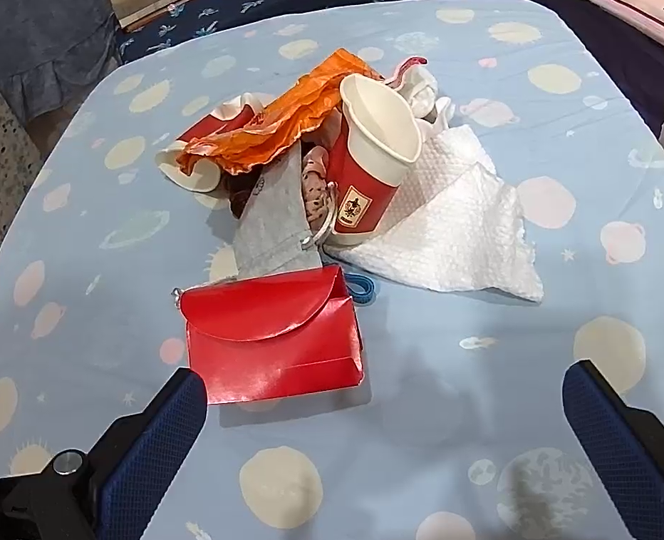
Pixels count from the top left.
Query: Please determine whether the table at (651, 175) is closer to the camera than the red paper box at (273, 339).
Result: no
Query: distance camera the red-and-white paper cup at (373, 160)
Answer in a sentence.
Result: The distance between the lens and the red-and-white paper cup at (373, 160) is 8.5 inches.
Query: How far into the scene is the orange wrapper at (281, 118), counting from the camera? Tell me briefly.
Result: The orange wrapper at (281, 118) sits 9.7 inches from the camera.
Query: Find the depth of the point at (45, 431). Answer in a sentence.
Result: The camera is separated from the point at (45, 431) by 10.2 inches.
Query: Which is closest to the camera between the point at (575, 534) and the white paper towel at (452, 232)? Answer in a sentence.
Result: The nearer to the camera, of the point at (575, 534) and the white paper towel at (452, 232), is the point at (575, 534).
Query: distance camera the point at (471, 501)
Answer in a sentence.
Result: The distance between the lens and the point at (471, 501) is 7.6 inches.
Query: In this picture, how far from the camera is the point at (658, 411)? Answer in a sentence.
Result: The picture puts the point at (658, 411) at a depth of 7.4 inches.
